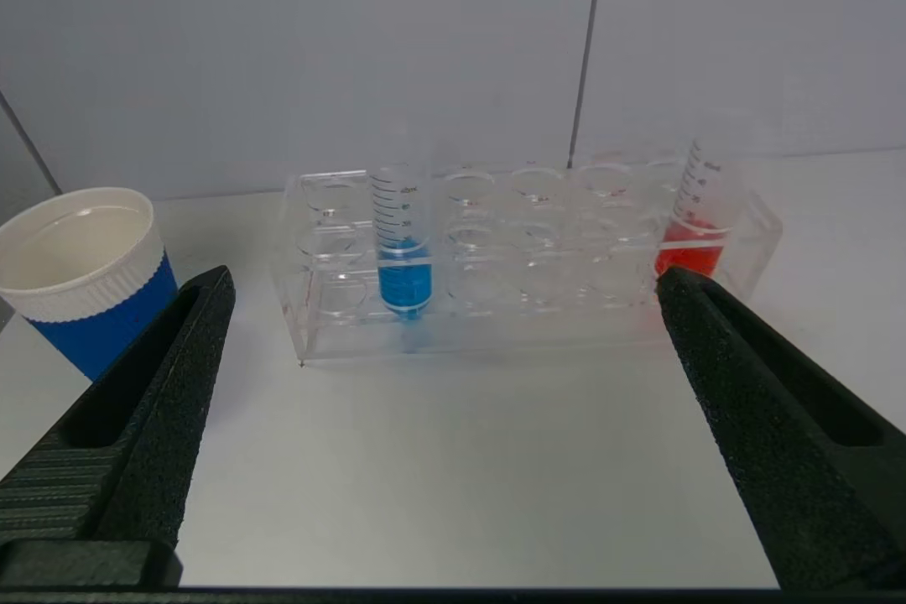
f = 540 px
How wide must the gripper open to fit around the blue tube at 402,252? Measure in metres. I'd estimate 0.024 metres.
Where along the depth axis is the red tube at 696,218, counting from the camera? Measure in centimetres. Close to 25.6 centimetres.
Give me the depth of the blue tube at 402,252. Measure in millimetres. It's about 262 millimetres away.
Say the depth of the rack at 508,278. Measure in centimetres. Maybe 32.5 centimetres.
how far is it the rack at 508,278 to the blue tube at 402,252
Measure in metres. Approximately 0.091 metres.
